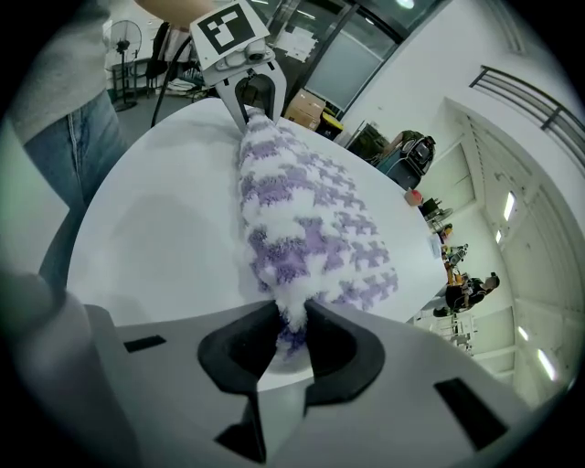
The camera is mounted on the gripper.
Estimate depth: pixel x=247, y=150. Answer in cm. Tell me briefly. The picture puts pixel x=247, y=150 at a depth of 15.6cm.
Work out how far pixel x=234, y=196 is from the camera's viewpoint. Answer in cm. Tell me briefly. Pixel x=234, y=196 lies at roughly 15.3cm from the camera.
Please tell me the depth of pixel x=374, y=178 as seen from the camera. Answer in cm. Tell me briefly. The range from the camera to pixel x=374, y=178 is 46.3cm.
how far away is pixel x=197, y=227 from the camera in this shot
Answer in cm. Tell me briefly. The z-distance from the camera to pixel x=197, y=227 is 12.0cm.
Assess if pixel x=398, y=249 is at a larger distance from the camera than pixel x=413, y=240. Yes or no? No
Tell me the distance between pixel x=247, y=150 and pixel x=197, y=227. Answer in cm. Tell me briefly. Pixel x=247, y=150 and pixel x=197, y=227 sit about 11.1cm from each other.
